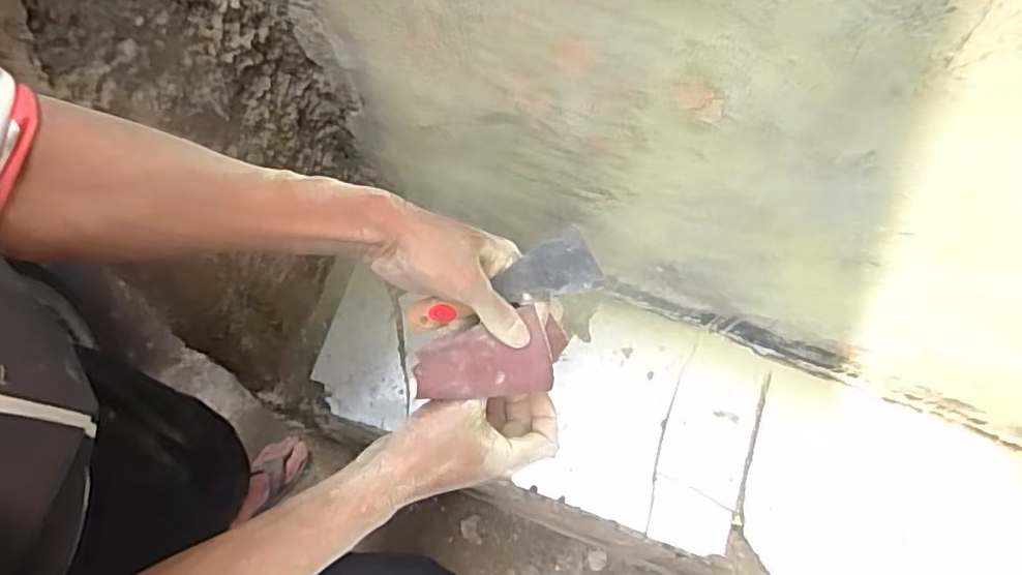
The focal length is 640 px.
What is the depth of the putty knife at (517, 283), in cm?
47.4
